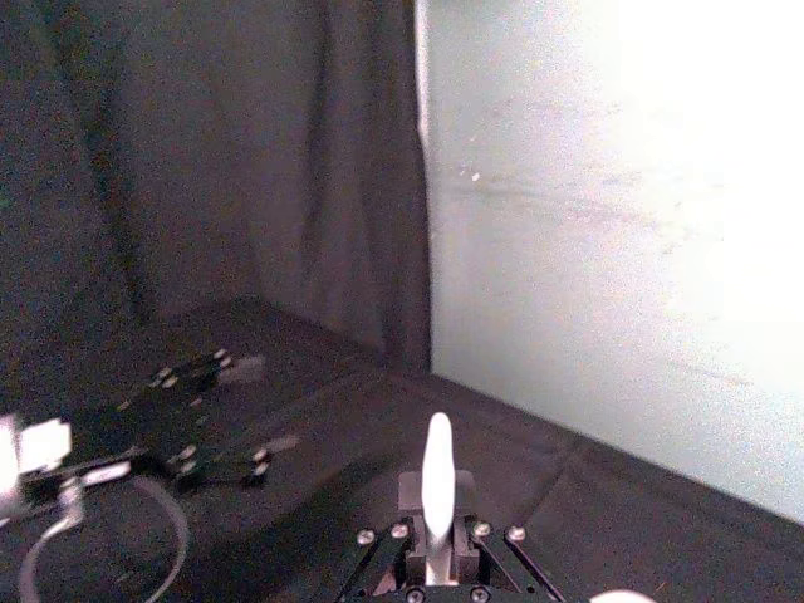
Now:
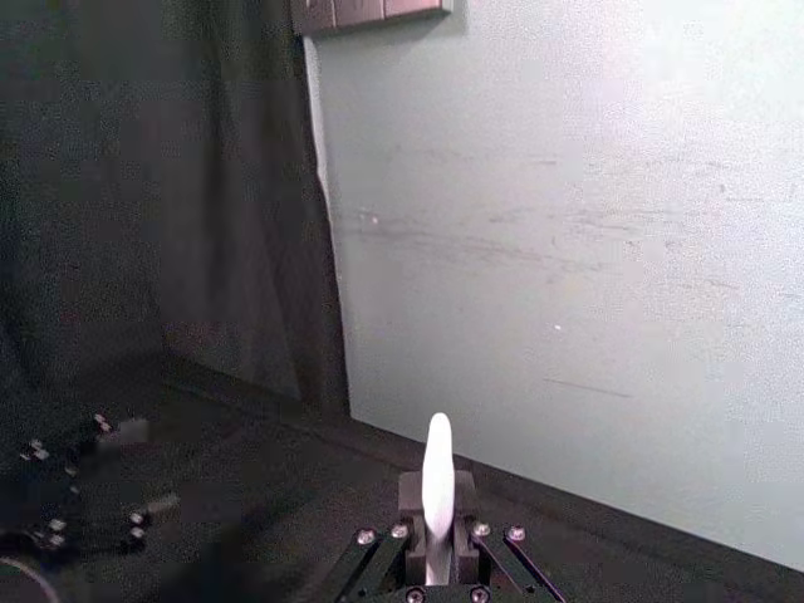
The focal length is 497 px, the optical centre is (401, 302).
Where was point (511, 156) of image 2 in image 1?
[639, 110]
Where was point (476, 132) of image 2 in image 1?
[600, 83]
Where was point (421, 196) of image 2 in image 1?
[529, 152]
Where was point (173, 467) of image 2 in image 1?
[274, 410]
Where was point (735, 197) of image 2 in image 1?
out of view
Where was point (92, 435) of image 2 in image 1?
[215, 369]
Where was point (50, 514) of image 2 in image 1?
[180, 442]
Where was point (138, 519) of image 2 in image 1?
[261, 456]
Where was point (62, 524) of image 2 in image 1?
[192, 452]
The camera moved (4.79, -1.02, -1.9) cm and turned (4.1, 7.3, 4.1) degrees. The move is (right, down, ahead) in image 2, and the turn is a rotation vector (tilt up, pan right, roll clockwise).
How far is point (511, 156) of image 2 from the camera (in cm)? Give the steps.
In image 1: (639, 110)
Lens distortion: small
Corrected for the turn = (639, 110) rotated by (-4.1, -7.3, -4.1) degrees = (549, 145)
Shift in x = 549 - 511 = 38 px
Pixels from centre = 549 - 401 = 148 px
Depth = (focal length * move right - pixels from centre * move ahead) / shift = (497 * 4.79 - 148 * (-1.9)) / 38 = (2380.63 - (-281.2)) / 38 = 2661.83 / 38 = 70.0 cm
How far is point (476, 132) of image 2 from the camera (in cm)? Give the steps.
In image 1: (600, 83)
Lens distortion: small
Corrected for the turn = (600, 83) rotated by (-4.1, -7.3, -4.1) degrees = (512, 121)
Shift in x = 512 - 476 = 36 px
Pixels from centre = 512 - 401 = 111 px
Depth = (focal length * move right - pixels from centre * move ahead) / shift = (497 * 4.79 - 111 * (-1.9)) / 36 = (2380.63 - (-210.9)) / 36 = 2591.53 / 36 = 72.0 cm
